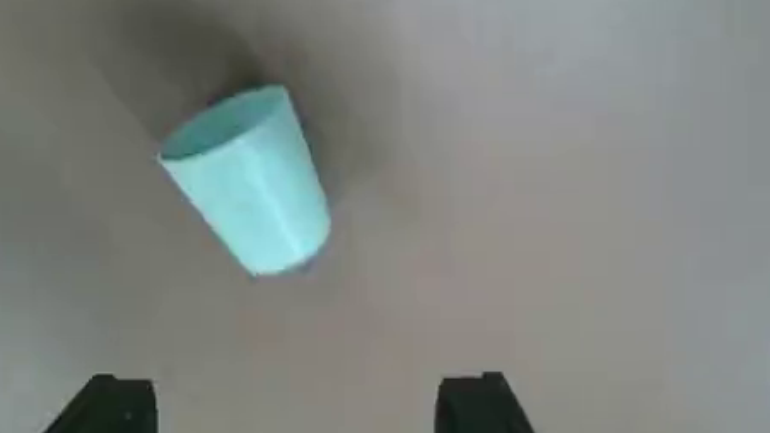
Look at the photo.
To fit around the sky-blue cup, the fingers should spread 6.2cm.
The true length of the sky-blue cup, not its pixel size, is 10.1cm.
